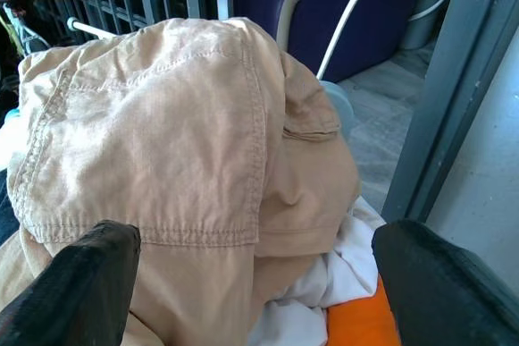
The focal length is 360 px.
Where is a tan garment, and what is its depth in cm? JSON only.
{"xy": [186, 131], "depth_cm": 18.7}
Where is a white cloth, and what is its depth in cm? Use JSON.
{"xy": [288, 335], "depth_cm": 24.1}
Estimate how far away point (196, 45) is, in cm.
22.9
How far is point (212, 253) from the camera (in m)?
0.18
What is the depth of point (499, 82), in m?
0.54
